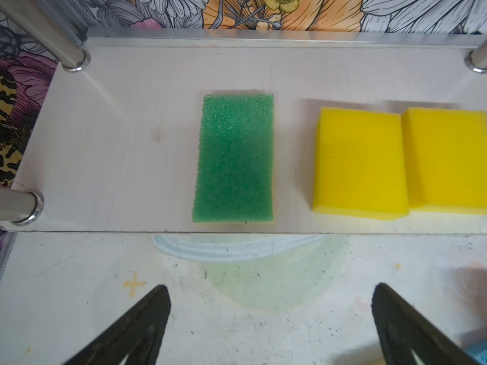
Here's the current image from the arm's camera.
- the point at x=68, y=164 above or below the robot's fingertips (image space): above
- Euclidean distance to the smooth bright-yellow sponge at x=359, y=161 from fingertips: 4.9 in
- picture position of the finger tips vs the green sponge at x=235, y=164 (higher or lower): lower
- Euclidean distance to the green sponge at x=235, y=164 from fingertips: 4.4 in
